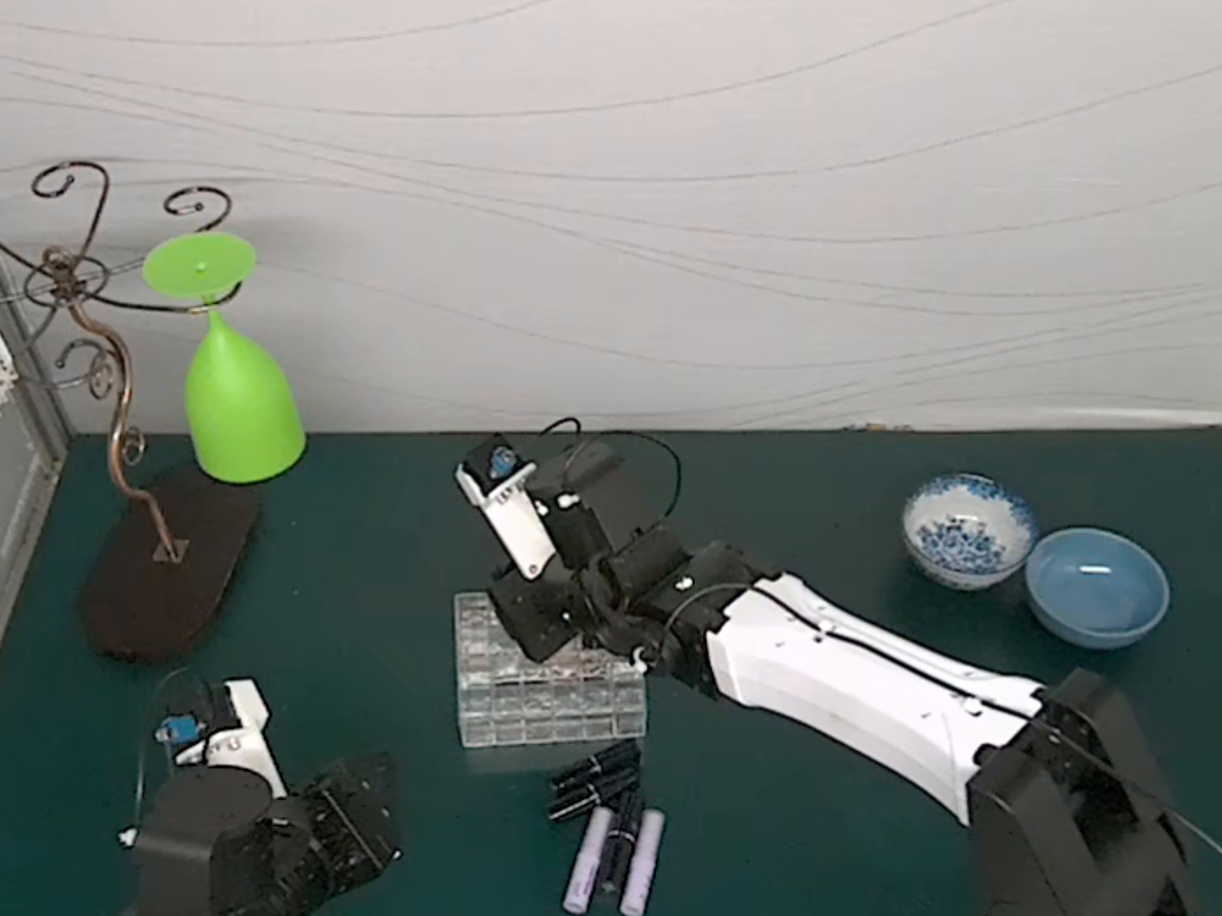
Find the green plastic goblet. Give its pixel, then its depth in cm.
(243, 424), 93.6 cm
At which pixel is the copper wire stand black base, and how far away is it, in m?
(157, 581), 1.111 m
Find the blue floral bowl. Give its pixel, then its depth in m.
(967, 533), 1.144 m
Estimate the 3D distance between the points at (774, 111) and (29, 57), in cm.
57.0
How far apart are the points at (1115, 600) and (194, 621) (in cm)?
78.6
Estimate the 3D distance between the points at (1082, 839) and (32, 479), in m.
1.03
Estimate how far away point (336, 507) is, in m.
1.18
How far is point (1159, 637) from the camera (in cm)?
105.4
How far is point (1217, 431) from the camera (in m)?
1.28
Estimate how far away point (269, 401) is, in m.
0.94
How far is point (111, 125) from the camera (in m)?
1.01
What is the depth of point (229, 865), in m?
0.63
